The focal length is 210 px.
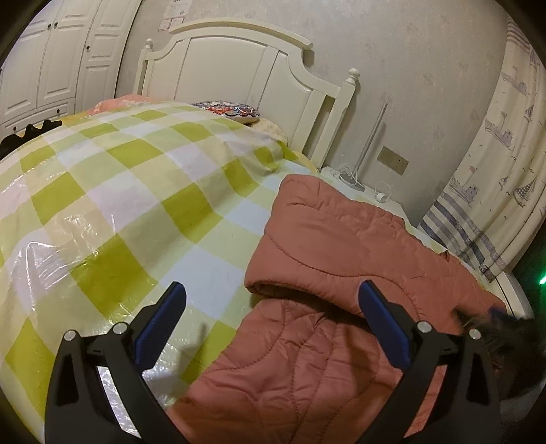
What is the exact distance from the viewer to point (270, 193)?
32.3cm

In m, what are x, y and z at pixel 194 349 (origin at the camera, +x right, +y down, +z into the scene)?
(-0.055, 0.089, 0.124)

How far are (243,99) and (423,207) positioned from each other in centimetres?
124.2

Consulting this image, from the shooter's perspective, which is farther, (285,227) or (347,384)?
(285,227)

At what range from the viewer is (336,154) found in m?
1.082

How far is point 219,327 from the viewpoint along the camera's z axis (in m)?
0.145

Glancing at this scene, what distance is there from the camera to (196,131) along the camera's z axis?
294 mm

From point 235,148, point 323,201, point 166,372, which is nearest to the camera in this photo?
point 166,372

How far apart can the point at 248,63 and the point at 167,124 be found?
983 mm

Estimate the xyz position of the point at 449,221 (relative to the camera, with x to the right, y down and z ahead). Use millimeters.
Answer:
(815, -18, 718)

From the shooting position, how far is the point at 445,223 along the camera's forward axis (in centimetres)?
73.4

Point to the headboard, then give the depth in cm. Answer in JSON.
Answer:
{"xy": [239, 68], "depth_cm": 95.3}

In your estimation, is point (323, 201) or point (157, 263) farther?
point (323, 201)

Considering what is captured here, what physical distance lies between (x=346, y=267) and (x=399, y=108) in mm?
1120

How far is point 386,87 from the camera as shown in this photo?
81.3cm

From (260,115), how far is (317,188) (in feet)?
3.215

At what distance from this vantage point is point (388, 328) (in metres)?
0.074

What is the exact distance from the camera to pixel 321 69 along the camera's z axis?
877 mm

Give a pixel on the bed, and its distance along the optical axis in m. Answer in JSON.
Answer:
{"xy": [102, 191], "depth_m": 0.153}
